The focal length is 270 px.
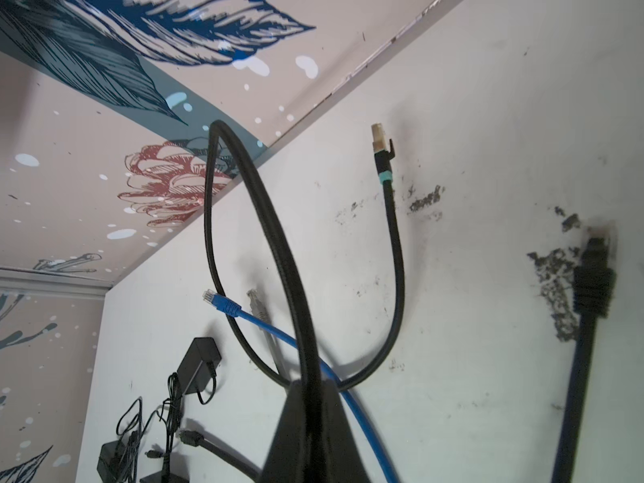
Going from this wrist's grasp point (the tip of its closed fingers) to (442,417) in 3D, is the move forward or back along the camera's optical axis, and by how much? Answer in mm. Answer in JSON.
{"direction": "forward", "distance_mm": 75}

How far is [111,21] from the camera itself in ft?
0.790

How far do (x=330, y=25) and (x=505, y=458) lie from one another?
0.345 meters

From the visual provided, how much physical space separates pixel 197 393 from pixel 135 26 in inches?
14.88

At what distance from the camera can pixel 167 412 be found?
14.41 inches

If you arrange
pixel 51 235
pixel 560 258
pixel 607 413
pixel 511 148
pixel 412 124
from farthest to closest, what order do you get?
1. pixel 51 235
2. pixel 412 124
3. pixel 511 148
4. pixel 560 258
5. pixel 607 413

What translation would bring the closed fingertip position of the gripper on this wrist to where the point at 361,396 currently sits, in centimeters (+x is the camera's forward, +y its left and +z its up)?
(11.0, -3.3, -5.9)

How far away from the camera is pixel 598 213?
0.147 meters

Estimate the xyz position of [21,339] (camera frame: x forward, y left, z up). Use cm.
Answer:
(57.0, 65.6, -20.1)

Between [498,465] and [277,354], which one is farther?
[277,354]

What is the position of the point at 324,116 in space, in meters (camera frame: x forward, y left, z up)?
(0.298, -0.002, 0.129)

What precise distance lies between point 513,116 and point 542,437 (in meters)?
0.175

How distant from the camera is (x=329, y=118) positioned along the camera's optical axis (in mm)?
291

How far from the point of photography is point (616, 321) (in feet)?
0.444

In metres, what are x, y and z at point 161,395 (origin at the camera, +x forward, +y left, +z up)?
(0.387, 0.233, -0.209)

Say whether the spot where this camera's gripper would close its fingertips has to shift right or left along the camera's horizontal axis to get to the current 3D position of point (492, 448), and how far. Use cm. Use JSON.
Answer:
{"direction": "right", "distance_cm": 9.7}

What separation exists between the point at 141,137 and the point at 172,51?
0.129 m

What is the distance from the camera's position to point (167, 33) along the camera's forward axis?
0.256m

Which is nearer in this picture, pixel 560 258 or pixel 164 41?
pixel 560 258

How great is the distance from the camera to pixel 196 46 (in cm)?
26.9

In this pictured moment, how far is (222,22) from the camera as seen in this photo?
0.256 metres

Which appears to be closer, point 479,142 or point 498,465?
point 498,465

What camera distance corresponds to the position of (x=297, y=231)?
0.932 feet

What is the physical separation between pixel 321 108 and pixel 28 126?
0.354 metres

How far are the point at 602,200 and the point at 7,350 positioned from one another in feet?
3.068

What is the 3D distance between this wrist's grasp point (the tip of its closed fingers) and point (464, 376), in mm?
119

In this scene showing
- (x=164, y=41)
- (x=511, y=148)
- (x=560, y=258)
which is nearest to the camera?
(x=560, y=258)
